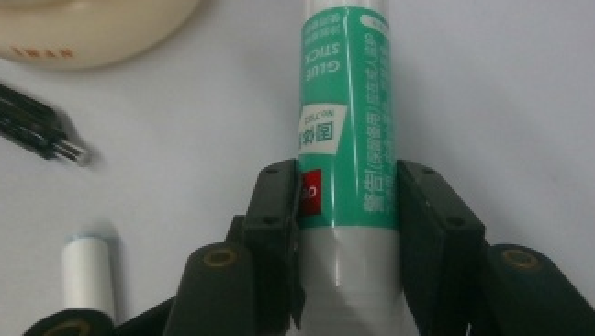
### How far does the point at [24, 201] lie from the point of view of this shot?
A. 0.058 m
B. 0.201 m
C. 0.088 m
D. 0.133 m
D.

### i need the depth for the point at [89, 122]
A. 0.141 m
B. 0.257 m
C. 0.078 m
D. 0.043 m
A.

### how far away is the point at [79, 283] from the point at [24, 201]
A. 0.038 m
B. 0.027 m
A.

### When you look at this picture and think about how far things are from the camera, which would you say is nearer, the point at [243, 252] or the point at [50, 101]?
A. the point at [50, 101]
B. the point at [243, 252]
B.

